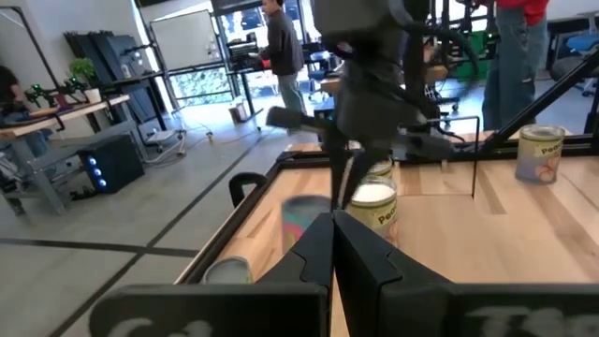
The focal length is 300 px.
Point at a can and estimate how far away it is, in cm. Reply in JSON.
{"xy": [541, 139], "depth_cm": 54.1}
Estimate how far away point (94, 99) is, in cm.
304.3
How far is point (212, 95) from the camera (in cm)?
476.8
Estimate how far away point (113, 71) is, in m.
3.501
